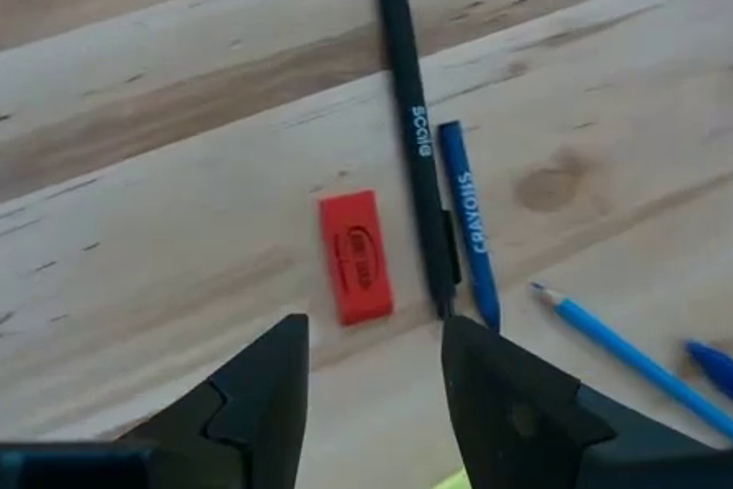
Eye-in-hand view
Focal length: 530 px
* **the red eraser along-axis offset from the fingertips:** 3.5 inches.
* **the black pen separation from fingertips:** 4.3 inches.
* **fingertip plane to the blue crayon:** 3.8 inches.
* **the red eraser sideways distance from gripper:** Left 0.1 inches.
